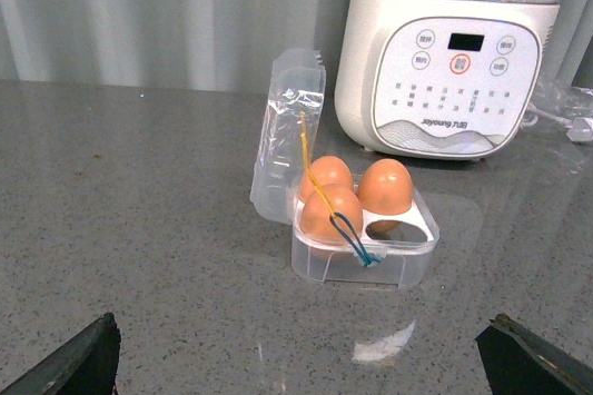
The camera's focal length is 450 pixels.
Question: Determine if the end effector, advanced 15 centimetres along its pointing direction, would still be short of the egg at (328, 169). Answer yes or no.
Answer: yes

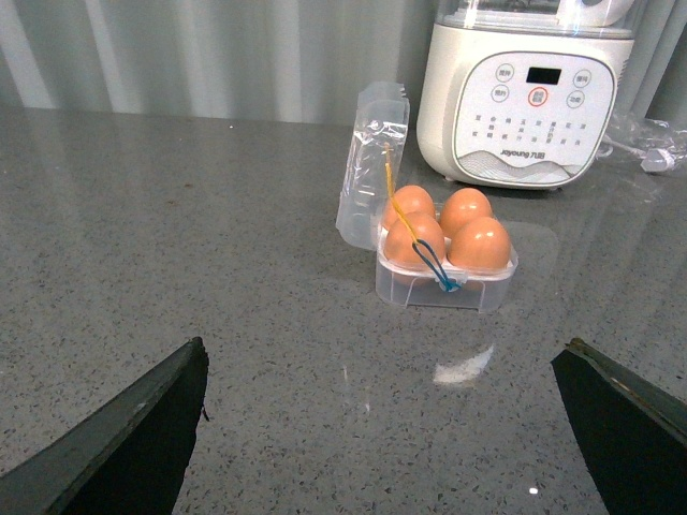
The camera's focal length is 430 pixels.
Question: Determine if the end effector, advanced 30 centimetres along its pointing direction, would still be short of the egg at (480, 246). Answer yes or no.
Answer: no

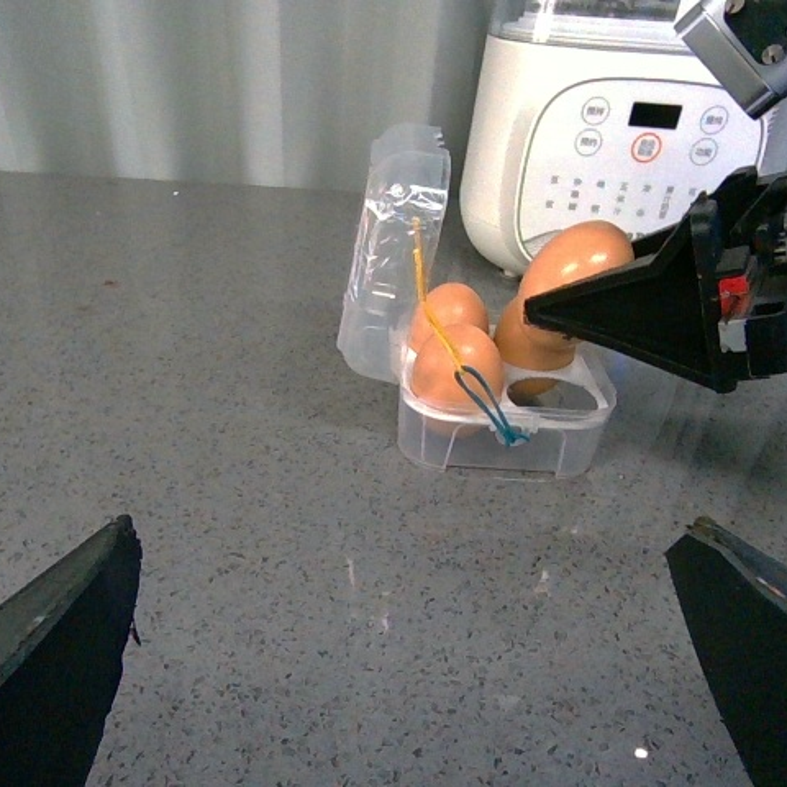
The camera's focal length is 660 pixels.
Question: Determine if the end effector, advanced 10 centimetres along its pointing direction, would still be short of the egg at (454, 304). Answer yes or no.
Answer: yes

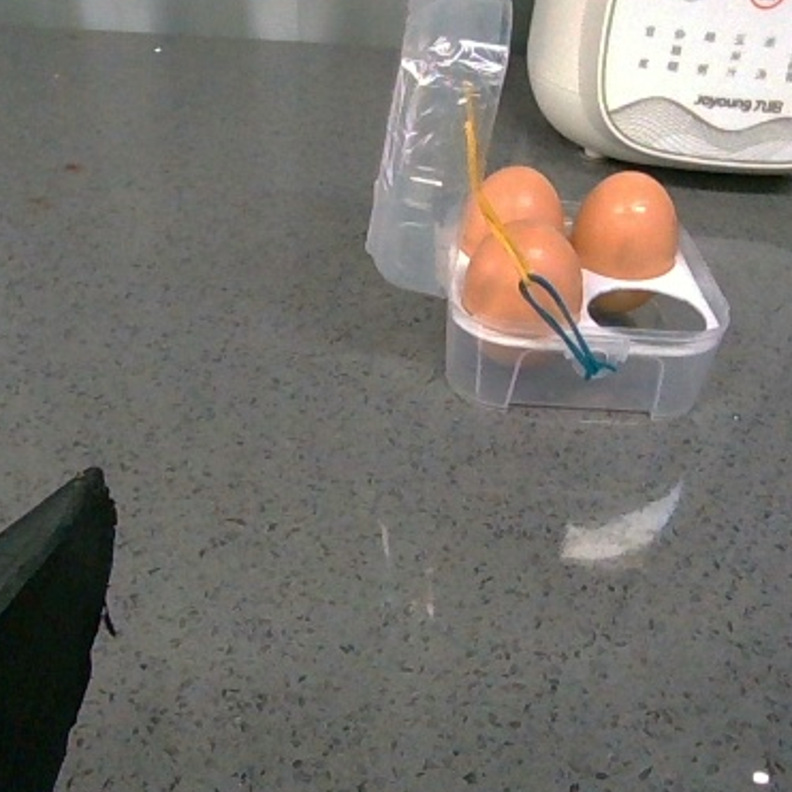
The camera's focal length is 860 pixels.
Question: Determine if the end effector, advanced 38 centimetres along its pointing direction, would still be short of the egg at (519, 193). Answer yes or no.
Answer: no

